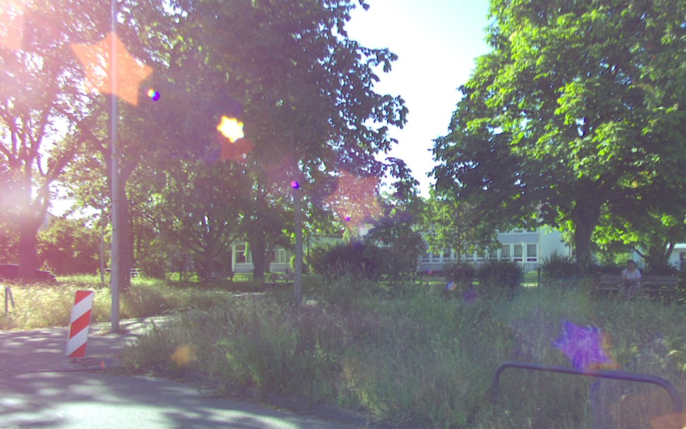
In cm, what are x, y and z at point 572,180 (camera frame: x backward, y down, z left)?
(-1461, -93, -642)

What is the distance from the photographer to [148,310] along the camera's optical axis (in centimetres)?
1504

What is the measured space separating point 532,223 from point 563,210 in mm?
2523

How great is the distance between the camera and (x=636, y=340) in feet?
19.4

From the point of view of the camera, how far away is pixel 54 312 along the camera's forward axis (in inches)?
548

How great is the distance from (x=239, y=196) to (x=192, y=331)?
18465mm

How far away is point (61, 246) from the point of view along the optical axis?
44.8 meters

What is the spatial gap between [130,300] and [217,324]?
272 inches

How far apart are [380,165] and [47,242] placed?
4262 centimetres

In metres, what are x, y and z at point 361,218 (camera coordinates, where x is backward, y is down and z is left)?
(-61.69, 0.44, -2.27)

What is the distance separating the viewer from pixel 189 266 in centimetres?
3316

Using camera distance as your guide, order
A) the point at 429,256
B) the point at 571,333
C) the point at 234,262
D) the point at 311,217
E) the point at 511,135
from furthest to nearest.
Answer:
the point at 234,262, the point at 311,217, the point at 429,256, the point at 511,135, the point at 571,333

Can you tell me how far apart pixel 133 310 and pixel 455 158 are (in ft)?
31.5

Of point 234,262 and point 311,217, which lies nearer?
point 311,217

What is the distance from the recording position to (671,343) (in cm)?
544

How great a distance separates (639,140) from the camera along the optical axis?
11773mm

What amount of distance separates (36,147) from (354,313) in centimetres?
1870

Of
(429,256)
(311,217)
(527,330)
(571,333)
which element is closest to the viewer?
(571,333)

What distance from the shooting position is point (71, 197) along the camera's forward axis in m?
33.4

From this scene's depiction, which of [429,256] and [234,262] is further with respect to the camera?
[234,262]

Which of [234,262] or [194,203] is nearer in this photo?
[194,203]

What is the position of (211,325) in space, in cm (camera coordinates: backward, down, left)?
(-915, 180, 216)

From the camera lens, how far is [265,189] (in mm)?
26099
